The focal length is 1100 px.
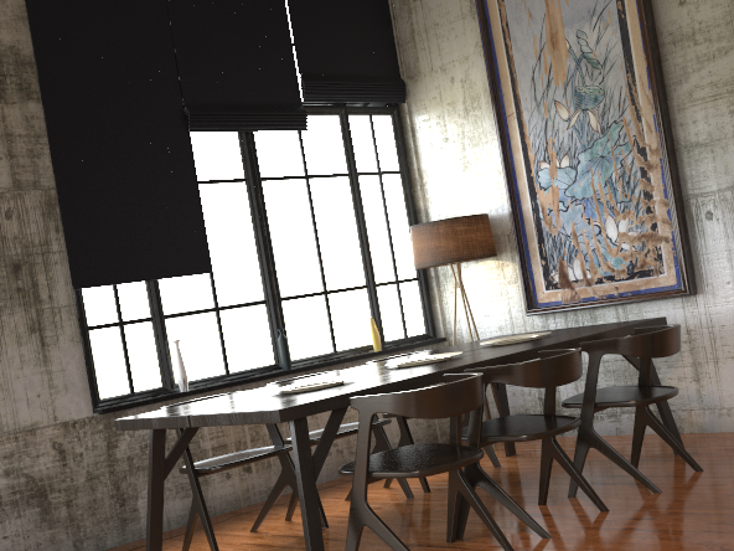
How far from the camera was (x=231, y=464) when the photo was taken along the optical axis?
684cm

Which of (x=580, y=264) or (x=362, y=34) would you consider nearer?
(x=580, y=264)

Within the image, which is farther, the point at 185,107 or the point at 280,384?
the point at 185,107

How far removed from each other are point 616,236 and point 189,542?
4.28m

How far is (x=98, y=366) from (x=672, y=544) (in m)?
4.43

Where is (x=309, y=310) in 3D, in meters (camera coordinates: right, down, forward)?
(-0.50, 0.31, 9.58)

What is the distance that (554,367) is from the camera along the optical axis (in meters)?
6.19

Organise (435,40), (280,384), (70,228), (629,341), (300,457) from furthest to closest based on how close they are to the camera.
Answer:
(435,40), (70,228), (280,384), (629,341), (300,457)

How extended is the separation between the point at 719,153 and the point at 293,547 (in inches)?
172

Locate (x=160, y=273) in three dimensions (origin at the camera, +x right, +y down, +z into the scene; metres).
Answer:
(-1.59, -0.01, 8.48)

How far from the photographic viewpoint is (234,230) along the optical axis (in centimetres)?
914

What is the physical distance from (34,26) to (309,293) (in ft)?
10.3

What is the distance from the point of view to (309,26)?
9.89 meters

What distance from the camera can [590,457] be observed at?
8.43m

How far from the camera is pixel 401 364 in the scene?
281 inches

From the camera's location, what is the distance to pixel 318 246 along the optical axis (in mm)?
9729

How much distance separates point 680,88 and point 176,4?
4042 mm

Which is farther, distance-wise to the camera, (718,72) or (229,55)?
(229,55)

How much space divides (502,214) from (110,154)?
3.57m

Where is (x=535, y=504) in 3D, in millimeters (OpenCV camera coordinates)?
(1083, 1474, 7032)

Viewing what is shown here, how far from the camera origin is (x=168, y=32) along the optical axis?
8.83m

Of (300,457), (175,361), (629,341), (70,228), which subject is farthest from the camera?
(175,361)

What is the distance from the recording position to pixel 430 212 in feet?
34.7
